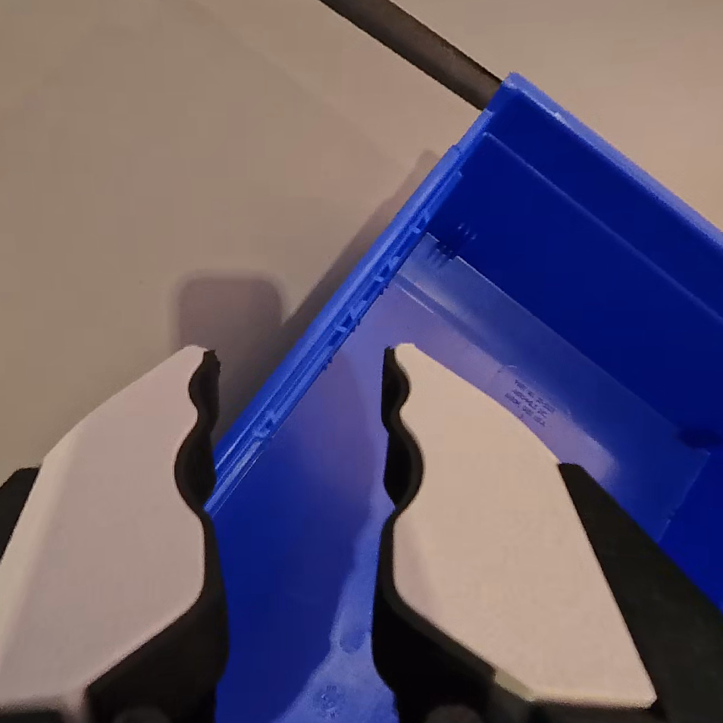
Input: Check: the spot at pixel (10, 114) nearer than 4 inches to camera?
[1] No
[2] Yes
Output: [1] No
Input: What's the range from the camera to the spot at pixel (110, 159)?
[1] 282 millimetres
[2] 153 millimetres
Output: [1] 282 millimetres
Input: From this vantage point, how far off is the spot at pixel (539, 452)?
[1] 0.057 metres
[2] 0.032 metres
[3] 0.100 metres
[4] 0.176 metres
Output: [3] 0.100 metres
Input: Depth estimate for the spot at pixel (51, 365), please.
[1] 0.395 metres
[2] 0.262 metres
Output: [2] 0.262 metres
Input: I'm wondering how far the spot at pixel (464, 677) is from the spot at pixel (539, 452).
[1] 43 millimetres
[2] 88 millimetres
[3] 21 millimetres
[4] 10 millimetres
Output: [1] 43 millimetres
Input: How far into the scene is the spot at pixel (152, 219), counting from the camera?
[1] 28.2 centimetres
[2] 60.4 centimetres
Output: [1] 28.2 centimetres
